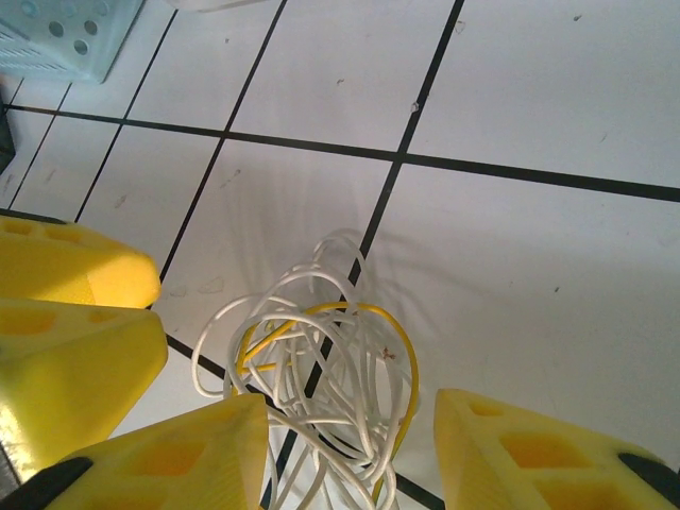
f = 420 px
How far is the spot at <583, 21> from where the picture was taken in centimeters?
Answer: ~13.5 centimeters
Does the gap between the lens and the spot at <335, 31> exceed 10 centimeters?
Answer: yes
What's farther from the viewpoint: the spot at <72, 89> or the spot at <86, 388>?
Answer: the spot at <72, 89>
How far is the spot at <385, 404> from where the picture was taken in centimeters?
Answer: ~13.1 centimeters
